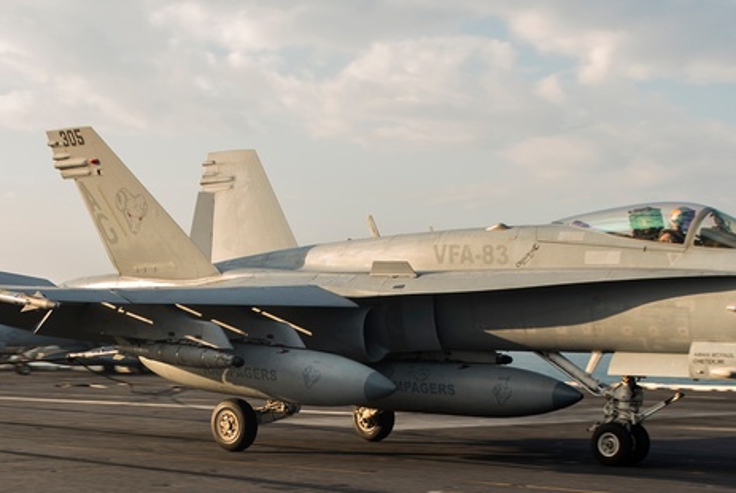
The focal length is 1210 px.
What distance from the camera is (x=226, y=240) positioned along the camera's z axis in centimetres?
2373

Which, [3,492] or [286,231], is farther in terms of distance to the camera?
[286,231]

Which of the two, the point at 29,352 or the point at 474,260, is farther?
the point at 29,352

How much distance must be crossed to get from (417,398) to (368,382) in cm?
129

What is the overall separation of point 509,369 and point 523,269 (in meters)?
1.35

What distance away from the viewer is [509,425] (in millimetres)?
23503

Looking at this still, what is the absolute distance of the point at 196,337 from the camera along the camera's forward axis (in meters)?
17.2

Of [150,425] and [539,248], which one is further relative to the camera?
[150,425]

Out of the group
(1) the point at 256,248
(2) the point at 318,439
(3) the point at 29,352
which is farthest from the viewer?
(3) the point at 29,352

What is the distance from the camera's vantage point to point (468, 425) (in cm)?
2321

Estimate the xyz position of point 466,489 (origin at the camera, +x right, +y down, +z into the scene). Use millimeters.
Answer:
(1069, 2629, 12966)

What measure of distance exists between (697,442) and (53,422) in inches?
469

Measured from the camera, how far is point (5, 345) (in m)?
46.8

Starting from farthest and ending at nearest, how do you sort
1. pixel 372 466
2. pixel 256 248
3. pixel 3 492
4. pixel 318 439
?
pixel 256 248, pixel 318 439, pixel 372 466, pixel 3 492

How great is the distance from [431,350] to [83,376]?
30527mm

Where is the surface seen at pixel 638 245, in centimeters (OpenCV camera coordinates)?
(344, -1, 1531)

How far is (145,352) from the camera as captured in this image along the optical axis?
1782 cm

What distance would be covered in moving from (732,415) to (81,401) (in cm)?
1555

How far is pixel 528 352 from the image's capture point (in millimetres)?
16754

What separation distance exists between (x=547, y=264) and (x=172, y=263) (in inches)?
264

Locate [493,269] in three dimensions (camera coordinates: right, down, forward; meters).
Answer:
(1.72, 0.32, 16.45)

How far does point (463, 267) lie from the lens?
1675cm

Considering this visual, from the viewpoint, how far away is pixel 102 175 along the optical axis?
2022cm
